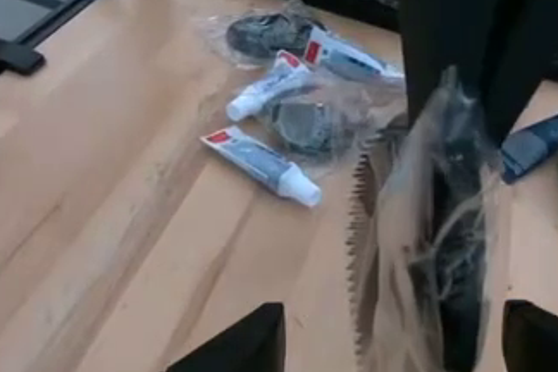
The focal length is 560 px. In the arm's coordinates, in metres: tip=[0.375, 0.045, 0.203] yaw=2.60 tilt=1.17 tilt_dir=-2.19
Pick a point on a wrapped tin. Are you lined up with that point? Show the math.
Wrapped tin: pixel (421, 288)
Where the gripper would land if it went straight down: (393, 323)
Gap right in the image ≈ 0.001 m
Gap up in the image ≈ -0.004 m
Image right, in the arm's axes = (cos(yaw), sin(yaw)) = (cos(2.60), sin(2.60)) = (-0.857, 0.516)
Image up, in the arm's axes = (-sin(yaw), cos(yaw)) = (-0.516, -0.857)
Move = gap right × image right + gap up × image up = 0.001 × (-0.857, 0.516) + (-0.004) × (-0.516, -0.857) = (0.001, 0.004) m
Goal = tip + move = (0.375, 0.045) + (0.001, 0.004) = (0.376, 0.049) m
Distance to move = √(0.001² + 0.004²) = 0.004 m
Lined up (within 0.02 m)? 0.004 < 0.02, so yes
